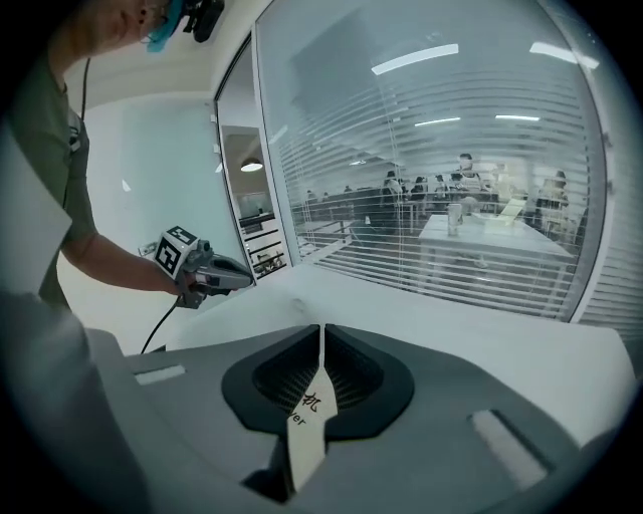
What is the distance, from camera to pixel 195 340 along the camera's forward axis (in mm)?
300

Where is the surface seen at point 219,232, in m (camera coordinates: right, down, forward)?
(-0.985, -0.200, 1.293)

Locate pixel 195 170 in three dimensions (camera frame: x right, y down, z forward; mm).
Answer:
(-1149, -755, 1037)

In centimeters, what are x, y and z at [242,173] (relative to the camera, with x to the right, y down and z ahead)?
(-123.8, -125.2, 205.4)

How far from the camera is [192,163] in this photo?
3.288ft

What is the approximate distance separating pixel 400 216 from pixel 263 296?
481mm

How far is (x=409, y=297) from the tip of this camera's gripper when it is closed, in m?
0.353

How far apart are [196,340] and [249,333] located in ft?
0.535

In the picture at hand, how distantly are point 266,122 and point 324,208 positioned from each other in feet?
1.745

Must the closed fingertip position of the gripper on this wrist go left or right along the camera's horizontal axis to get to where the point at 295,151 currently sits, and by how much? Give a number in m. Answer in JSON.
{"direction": "left", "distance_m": 0.097}

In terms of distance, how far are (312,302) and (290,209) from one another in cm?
44.8

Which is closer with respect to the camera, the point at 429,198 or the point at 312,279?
the point at 429,198

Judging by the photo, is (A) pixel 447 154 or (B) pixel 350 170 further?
(B) pixel 350 170

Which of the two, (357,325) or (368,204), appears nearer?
(357,325)

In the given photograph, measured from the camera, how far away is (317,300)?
1.386 ft

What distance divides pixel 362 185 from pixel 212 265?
43.5 centimetres

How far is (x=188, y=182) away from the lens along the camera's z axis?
1.022 m

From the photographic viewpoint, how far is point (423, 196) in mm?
318

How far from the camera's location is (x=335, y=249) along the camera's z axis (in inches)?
22.47

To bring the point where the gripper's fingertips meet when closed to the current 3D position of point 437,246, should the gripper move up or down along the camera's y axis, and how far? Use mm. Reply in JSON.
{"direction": "up", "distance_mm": 70}

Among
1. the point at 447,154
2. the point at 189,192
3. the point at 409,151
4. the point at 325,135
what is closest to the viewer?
the point at 447,154

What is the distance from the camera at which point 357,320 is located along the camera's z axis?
0.324 metres

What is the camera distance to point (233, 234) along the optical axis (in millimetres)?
1384

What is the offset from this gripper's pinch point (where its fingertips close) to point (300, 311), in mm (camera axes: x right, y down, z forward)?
(-49, 102, 278)

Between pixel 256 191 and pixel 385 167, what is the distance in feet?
7.751

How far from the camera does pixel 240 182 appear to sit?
2065mm

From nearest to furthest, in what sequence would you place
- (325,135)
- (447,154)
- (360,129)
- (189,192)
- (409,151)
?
(447,154)
(409,151)
(360,129)
(325,135)
(189,192)
